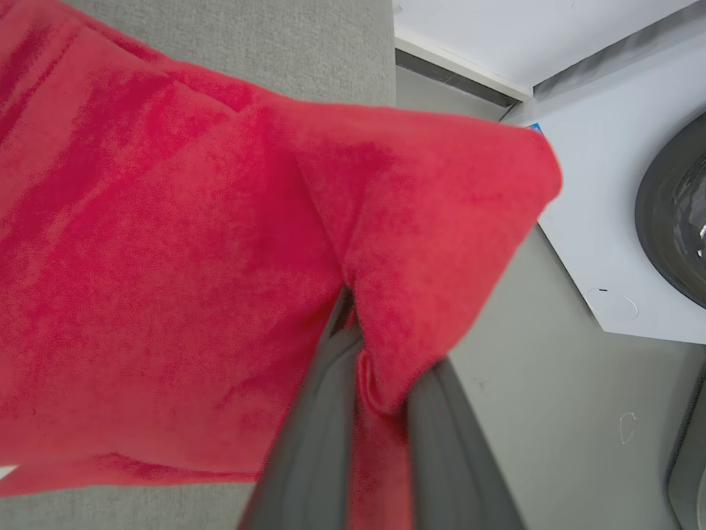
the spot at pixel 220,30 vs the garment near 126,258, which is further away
The spot at pixel 220,30 is deeper.
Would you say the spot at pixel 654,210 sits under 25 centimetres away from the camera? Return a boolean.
False
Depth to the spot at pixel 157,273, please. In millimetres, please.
141 millimetres.
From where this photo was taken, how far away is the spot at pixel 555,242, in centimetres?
It's 84.6 centimetres away.
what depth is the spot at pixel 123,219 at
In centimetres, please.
13.7 centimetres, roughly.
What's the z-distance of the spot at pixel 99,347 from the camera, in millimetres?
The spot at pixel 99,347 sits about 137 millimetres away.
